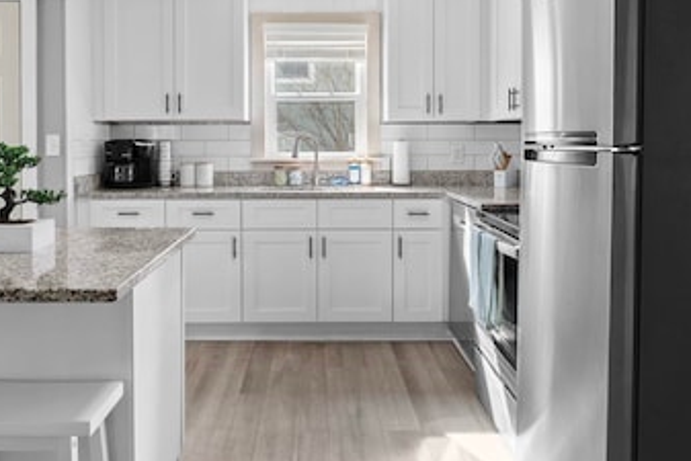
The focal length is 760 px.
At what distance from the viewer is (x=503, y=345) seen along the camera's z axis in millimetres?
3129

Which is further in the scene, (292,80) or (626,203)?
(292,80)

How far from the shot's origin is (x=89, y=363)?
2.00 metres

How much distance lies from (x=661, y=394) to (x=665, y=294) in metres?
0.23

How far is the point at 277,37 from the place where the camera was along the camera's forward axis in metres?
5.08

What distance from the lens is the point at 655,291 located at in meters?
1.81

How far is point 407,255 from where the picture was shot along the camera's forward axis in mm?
4644

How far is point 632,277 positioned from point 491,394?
67.1 inches

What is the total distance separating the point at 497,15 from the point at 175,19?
2.02m

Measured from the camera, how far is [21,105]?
424 centimetres

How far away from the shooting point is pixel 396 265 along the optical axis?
4645 mm

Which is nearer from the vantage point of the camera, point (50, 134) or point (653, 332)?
point (653, 332)

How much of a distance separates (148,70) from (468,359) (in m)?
2.61

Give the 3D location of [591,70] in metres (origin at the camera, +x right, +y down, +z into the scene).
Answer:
(0.62, -0.40, 1.90)

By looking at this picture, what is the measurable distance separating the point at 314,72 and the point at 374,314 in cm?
168

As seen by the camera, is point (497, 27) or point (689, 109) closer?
point (689, 109)

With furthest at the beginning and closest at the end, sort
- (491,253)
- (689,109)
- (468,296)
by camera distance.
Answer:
1. (468,296)
2. (491,253)
3. (689,109)

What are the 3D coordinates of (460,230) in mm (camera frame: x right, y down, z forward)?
(643, -8, 4323)

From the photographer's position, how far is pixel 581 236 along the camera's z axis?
199 cm

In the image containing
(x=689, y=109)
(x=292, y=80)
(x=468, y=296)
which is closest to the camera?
(x=689, y=109)

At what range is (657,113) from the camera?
176 cm

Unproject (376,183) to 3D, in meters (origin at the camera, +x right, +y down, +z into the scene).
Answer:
(0.21, -0.33, 5.16)

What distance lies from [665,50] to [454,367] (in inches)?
107
